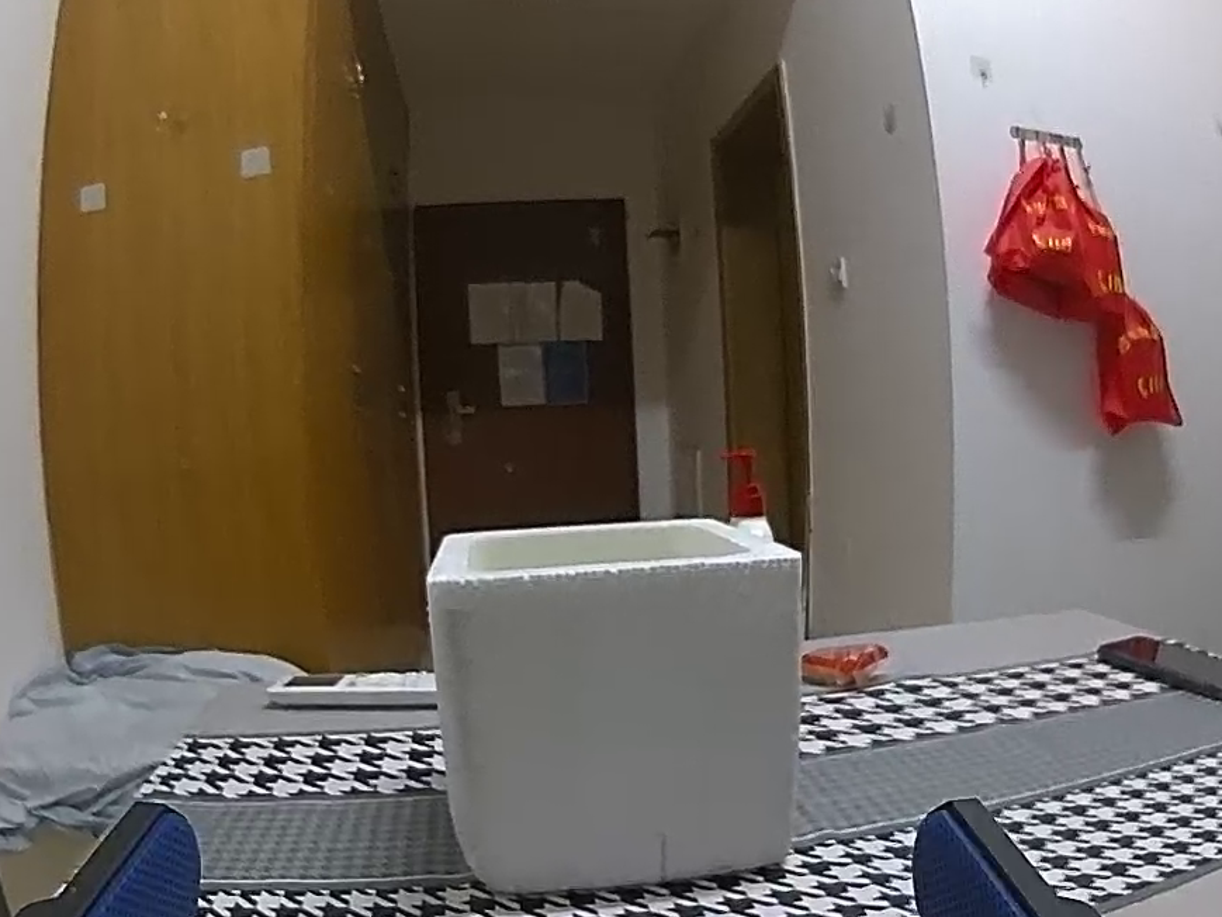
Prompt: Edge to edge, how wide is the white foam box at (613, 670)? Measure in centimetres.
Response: ~16.7 centimetres

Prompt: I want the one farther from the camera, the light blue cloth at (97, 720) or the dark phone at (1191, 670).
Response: the light blue cloth

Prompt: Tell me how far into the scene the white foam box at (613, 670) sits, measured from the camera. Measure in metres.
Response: ~0.389 metres

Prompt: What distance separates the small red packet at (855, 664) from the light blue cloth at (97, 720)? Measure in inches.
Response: ~48.7 inches

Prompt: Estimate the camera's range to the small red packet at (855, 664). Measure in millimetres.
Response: ~693 millimetres

